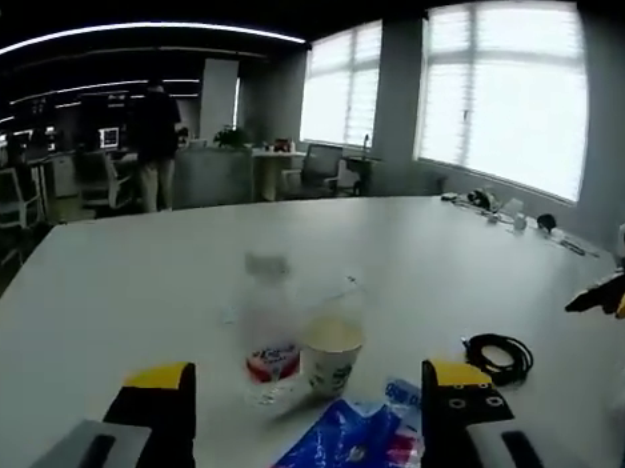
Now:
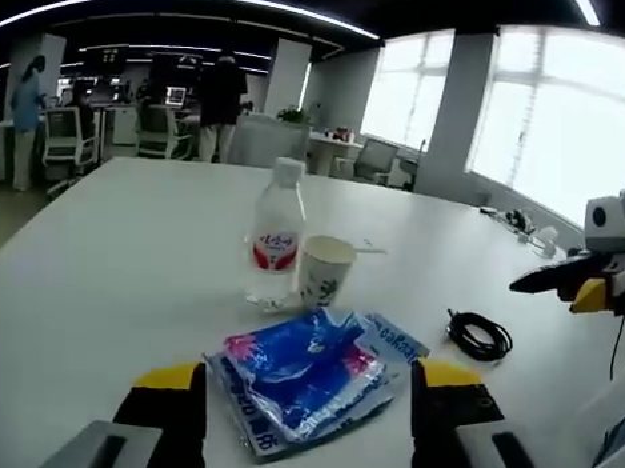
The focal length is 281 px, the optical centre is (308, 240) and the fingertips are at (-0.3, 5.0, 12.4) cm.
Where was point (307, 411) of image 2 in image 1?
out of view
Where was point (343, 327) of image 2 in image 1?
[377, 418]
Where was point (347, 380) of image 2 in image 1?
out of view
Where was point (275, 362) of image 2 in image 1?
out of view
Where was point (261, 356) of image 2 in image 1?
out of view
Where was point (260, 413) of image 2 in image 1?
out of view
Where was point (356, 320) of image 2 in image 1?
[388, 407]
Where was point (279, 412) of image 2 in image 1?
out of view
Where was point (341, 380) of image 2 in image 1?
out of view
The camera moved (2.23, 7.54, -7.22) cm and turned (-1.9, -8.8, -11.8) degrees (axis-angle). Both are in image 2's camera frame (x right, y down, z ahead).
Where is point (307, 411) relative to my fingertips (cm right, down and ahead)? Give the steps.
Same point in image 1: out of view, so can't triangulate
Estimated depth ≈ 19.2 cm
Right of the camera ≈ -0.1 cm
Down from the camera ≈ 13.4 cm
Offset = (right, down, depth) − fingertips = (-0.1, 13.4, 19.2) − (-0.3, 5.0, 12.4) = (0.2, 8.4, 6.8) cm
Would closing now pinch that exact spot? no
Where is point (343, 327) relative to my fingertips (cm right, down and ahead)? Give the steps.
Same point in image 1: (377, 418)
Lens distortion: too large to triangulate
Estimated depth ≈ 26.0 cm
Right of the camera ≈ 3.3 cm
Down from the camera ≈ 8.3 cm
Offset = (right, down, depth) − fingertips = (3.3, 8.3, 26.0) − (-0.3, 5.0, 12.4) = (3.6, 3.3, 13.6) cm
Would closing now pinch that exact spot? no
